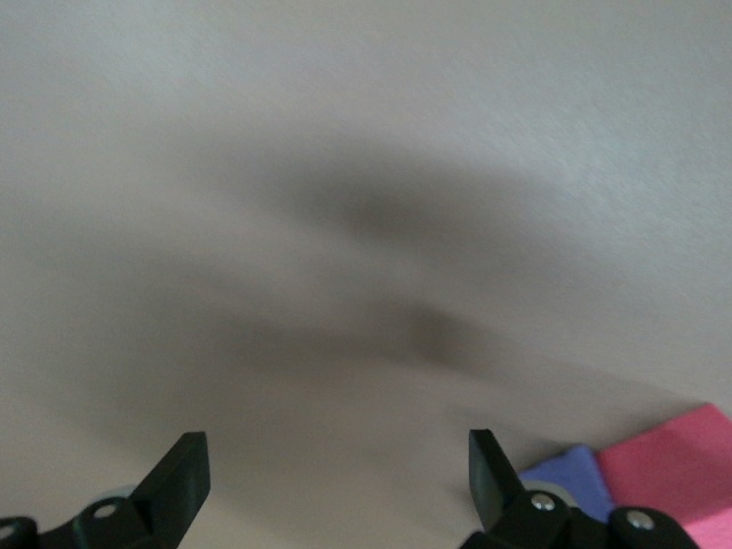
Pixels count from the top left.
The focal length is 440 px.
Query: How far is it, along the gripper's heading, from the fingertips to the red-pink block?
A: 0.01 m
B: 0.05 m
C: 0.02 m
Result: C: 0.02 m
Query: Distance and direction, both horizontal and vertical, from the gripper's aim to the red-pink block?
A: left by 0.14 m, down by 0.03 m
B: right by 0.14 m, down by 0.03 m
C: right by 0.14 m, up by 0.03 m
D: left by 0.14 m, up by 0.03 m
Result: B: right by 0.14 m, down by 0.03 m
